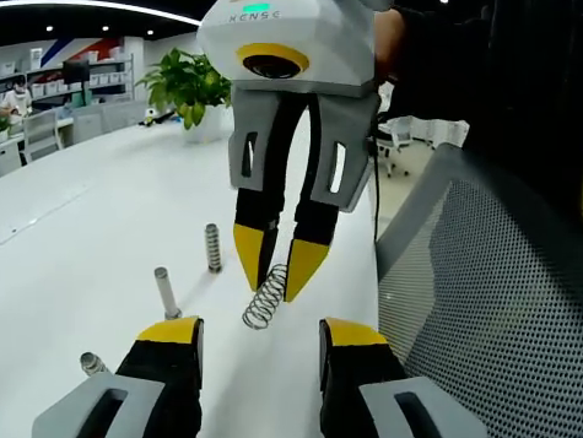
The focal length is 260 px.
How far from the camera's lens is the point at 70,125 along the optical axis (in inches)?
79.56

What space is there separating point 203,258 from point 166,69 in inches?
26.63

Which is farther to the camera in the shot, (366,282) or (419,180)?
(419,180)

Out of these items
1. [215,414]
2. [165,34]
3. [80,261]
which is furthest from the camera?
[165,34]

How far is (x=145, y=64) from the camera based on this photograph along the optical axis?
16.462ft

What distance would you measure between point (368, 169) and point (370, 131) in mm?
20

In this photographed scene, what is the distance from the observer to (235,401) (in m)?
0.155

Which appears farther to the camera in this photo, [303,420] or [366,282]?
[366,282]

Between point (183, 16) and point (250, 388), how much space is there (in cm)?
608.8

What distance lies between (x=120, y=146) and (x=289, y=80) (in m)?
0.935

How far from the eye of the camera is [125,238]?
315 mm

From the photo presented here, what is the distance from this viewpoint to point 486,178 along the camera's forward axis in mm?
201

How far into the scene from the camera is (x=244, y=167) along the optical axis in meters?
0.149

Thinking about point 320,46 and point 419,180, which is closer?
point 320,46

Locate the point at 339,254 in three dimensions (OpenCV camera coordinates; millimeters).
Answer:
(61, 46, 327)

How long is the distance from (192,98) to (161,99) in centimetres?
13.3

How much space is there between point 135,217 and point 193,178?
0.186 m

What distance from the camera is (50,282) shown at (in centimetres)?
21.0

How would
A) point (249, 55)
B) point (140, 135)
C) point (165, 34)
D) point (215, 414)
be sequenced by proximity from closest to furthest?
point (249, 55), point (215, 414), point (140, 135), point (165, 34)

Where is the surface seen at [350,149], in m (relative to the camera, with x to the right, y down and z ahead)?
(0.031, -0.036, 0.130)

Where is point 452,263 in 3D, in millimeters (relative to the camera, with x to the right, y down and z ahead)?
(153, 44, 211)

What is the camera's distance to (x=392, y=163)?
3.325 metres

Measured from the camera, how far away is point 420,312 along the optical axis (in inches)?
8.64
